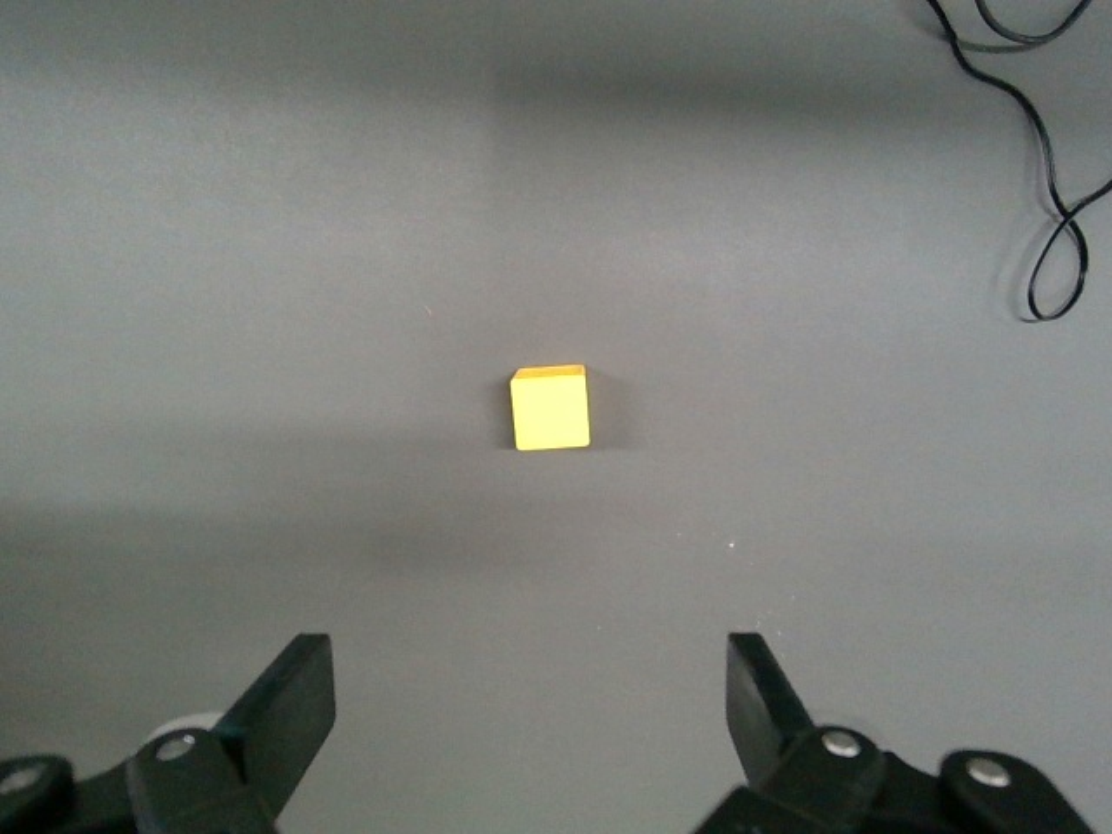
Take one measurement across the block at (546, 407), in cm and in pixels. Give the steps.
Physical size ~ 4.9 cm
Edge pixels: (514, 410), (586, 405)
Apparent size = sqrt((586 - 514)**2 + (410 - 405)**2) = 72 px
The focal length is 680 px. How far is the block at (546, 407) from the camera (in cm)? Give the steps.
Distance = focal length * physical size / apparent size = 680 * 4.9 / 72 = 46.3 cm
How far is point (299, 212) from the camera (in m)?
0.477
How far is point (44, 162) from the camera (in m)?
0.474
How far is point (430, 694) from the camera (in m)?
0.556
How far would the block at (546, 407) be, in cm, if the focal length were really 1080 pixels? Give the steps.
Distance = focal length * physical size / apparent size = 1080 * 4.9 / 72 = 73.5 cm
